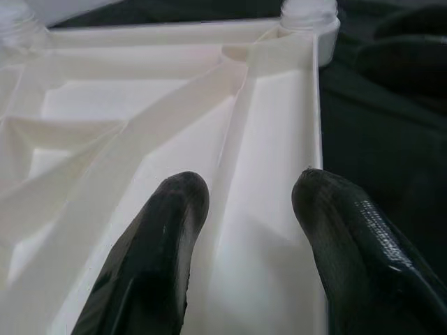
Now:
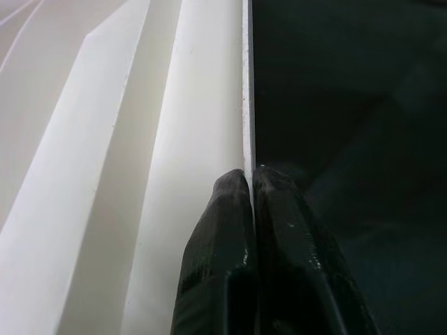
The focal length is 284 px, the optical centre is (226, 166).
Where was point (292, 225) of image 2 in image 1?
on the gripper
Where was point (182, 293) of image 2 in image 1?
on the gripper
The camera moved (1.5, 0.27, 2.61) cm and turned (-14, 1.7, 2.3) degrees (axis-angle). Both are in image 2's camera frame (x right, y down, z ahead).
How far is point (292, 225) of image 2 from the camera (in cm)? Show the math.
In image 1: it moves with the camera, so can't triangulate
Depth by eye ≈ 6.3 cm
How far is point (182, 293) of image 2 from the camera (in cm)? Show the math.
In image 1: it moves with the camera, so can't triangulate
Depth by eye ≈ 6.0 cm
